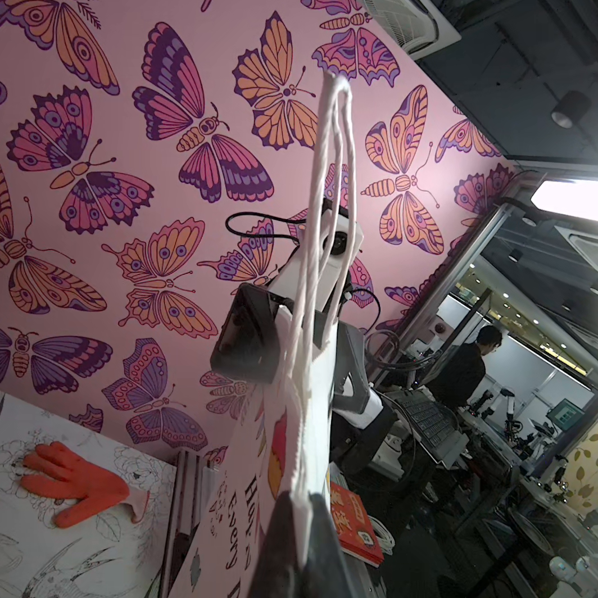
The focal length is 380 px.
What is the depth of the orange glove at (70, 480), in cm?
62.6
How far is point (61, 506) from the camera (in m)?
0.61
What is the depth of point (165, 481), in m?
0.78
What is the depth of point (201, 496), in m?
0.80
